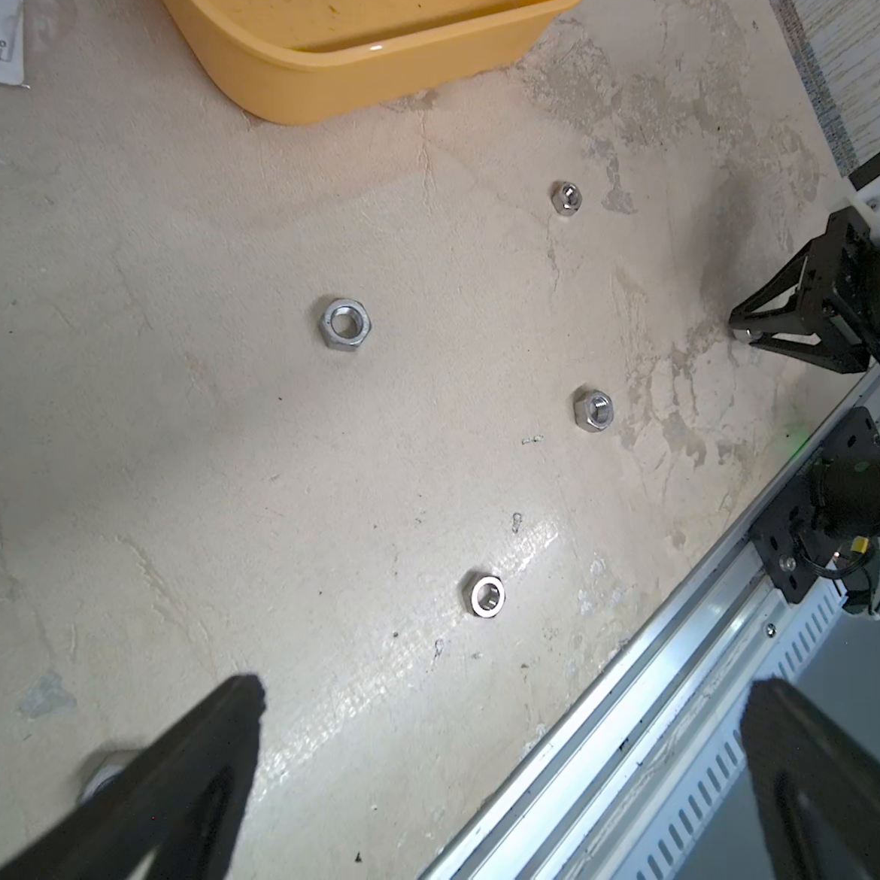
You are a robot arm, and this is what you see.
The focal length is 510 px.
In the photo, does the yellow storage box near (386, 19) sit to the right or to the left of the fingertips?
left

Should the gripper translate right or left in the image frame to increase separation from the small nut near (591, 405)?
left

Direction in the image for moving the yellow storage box near (386, 19) to the small nut near (591, 405)? Answer up or down.
down

If the gripper moves 500mm straight forward, do its fingertips overshoot the position level with the small nut near (591, 405)?
yes

